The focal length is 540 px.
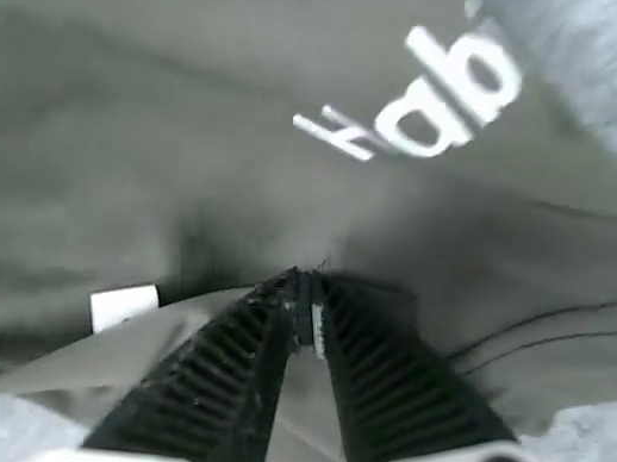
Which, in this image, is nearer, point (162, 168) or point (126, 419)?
point (126, 419)

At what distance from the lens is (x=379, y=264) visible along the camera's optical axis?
14.3 centimetres

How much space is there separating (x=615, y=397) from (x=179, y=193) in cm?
12.7

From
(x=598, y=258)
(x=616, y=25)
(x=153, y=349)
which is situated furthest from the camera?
(x=153, y=349)

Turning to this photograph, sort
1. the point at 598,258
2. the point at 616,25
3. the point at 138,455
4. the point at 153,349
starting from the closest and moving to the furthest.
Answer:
the point at 138,455 < the point at 616,25 < the point at 598,258 < the point at 153,349

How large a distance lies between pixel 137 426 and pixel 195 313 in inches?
2.41

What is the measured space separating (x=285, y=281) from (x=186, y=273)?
3.7 centimetres

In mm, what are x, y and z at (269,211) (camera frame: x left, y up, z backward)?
(10, 5, -142)

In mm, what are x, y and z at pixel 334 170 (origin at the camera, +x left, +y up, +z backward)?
(-6, 15, -133)

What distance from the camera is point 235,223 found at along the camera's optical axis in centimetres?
14.5

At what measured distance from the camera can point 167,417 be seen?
90 millimetres

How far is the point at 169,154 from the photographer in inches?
5.42

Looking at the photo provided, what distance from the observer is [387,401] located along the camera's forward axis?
0.301 feet

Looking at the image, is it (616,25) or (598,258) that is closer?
(616,25)

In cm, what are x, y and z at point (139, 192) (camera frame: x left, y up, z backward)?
(4.4, 1.0, -14.4)

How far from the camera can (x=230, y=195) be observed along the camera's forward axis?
0.464 feet

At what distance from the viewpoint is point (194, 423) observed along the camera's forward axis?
0.088 m

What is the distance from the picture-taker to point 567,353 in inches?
5.53

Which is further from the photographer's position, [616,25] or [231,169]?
[231,169]

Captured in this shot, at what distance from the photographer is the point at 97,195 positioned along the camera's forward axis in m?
0.146

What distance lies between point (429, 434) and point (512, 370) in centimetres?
7.3

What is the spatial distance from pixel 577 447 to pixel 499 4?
15.1 cm

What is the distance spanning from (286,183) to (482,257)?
2.10 inches
